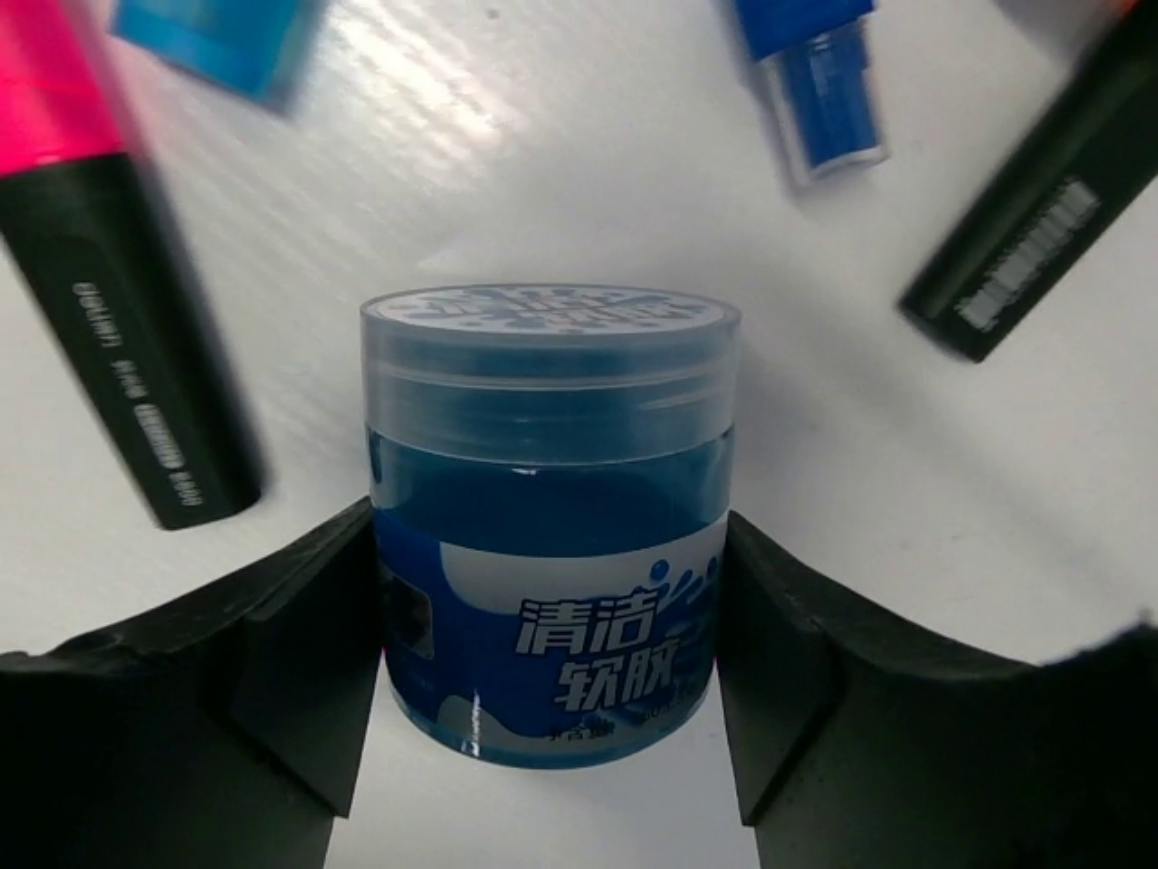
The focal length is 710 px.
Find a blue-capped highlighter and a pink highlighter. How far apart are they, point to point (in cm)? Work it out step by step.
Blue-capped highlighter: pixel (806, 44), depth ≈ 12.1 cm
Pink highlighter: pixel (82, 234), depth ≈ 12.7 cm
Gap across the image ≈ 13.2 cm
Depth gap = 12.7 - 12.1 = 0.6 cm
Distance = √(gap across the image² + depth gap²) = √(13.2² + 0.6²) = 13.2 cm
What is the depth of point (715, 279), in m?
0.15
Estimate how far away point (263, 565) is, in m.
0.10
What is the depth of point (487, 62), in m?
0.14
